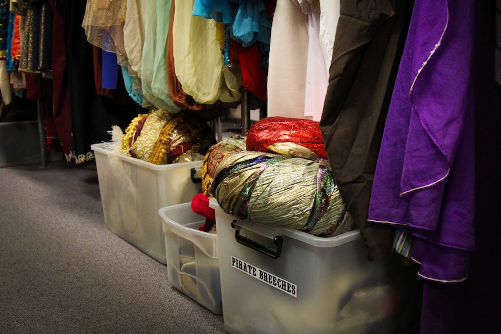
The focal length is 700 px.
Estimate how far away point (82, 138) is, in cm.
288.5
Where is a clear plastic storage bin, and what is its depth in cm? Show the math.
Location: (140, 196)
Edge pixels: (106, 143), (166, 261)
Apparent size = √((166 − 106)² + (261 − 143)²) = 132 px
Actual size ≈ 46.4 cm
Distance from the camera = focal length × actual size / apparent size = 700 × 46.4 / 132 = 246.1 cm
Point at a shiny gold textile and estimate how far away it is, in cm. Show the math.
Location: (281, 193)
Edge pixels: (216, 173), (349, 216)
Apparent size = √((349 − 216)² + (216 − 173)²) = 140 px
Actual size ≈ 32.4 cm
Distance from the camera = focal length × actual size / apparent size = 700 × 32.4 / 140 = 162.0 cm
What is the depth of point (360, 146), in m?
1.547
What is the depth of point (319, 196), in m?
1.600
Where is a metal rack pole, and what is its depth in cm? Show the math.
Location: (41, 132)
Edge pixels: (39, 99), (44, 166)
Apparent size = √((44 − 39)² + (166 − 99)²) = 67 px
Actual size ≈ 38.9 cm
Distance from the camera = focal length × actual size / apparent size = 700 × 38.9 / 67 = 406.4 cm
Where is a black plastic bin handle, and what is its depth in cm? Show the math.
Location: (258, 245)
Edge pixels: (235, 234), (281, 251)
Apparent size = √((281 − 235)² + (251 − 234)²) = 49 px
Actual size ≈ 11.9 cm
Distance from the camera = focal length × actual size / apparent size = 700 × 11.9 / 49 = 170.0 cm
